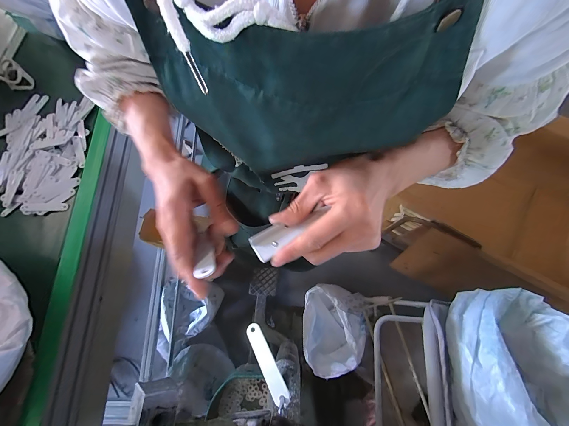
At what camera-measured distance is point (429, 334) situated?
416 millimetres

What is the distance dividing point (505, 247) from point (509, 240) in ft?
0.159

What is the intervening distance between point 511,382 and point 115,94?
649 millimetres

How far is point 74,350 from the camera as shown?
1.645 ft

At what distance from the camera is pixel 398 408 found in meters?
0.978

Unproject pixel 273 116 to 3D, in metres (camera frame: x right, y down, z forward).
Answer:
(-0.008, -0.071, 0.176)

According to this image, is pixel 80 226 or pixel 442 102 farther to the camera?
pixel 80 226

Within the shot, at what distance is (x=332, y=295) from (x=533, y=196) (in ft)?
3.806

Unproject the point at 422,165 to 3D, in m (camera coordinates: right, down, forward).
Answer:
(0.143, -0.049, 0.249)

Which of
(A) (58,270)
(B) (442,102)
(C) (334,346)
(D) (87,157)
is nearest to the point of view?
(B) (442,102)

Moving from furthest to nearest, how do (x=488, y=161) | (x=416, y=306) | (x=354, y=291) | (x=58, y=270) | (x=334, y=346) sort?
(x=354, y=291)
(x=334, y=346)
(x=416, y=306)
(x=58, y=270)
(x=488, y=161)

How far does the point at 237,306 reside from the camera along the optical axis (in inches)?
47.35

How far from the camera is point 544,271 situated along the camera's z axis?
3.518ft

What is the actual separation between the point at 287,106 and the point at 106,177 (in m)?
0.610

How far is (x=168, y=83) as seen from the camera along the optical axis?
7.82 inches

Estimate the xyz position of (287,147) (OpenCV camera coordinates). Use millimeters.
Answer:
(2, -55, 198)

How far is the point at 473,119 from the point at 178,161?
314 millimetres

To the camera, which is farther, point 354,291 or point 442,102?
point 354,291

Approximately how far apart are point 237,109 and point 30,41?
3.297 feet

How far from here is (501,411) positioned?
1.105 ft

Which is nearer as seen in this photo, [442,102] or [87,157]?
[442,102]

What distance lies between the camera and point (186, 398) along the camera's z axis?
1042 millimetres

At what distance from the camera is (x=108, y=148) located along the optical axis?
0.593 m
